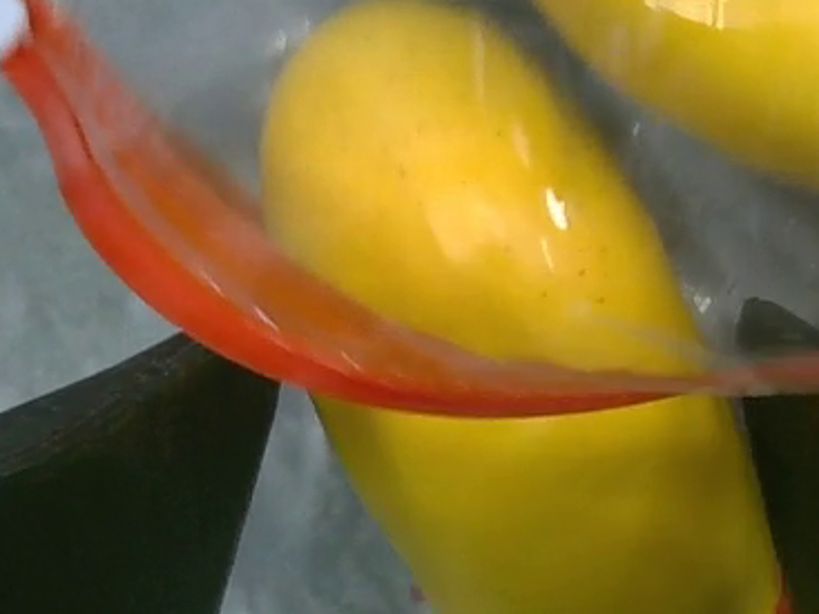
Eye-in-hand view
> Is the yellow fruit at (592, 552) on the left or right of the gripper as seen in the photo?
right
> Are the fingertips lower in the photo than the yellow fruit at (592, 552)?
no
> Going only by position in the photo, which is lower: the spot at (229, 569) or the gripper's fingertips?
the spot at (229, 569)
